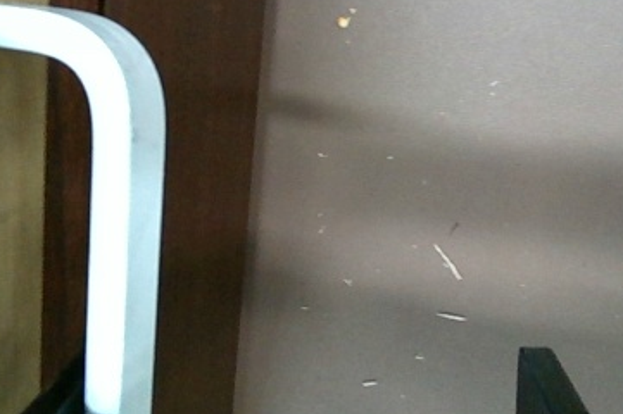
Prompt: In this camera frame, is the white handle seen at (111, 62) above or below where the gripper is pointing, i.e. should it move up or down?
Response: Up

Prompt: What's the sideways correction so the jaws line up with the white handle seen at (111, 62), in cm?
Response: 3.1 centimetres to the left

